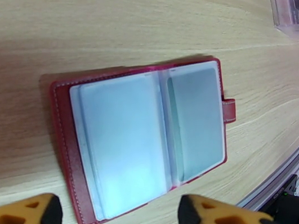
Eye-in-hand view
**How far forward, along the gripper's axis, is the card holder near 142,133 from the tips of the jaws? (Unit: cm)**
About 7.1 centimetres.

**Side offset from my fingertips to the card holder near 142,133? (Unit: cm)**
Something like 1.6 centimetres right.

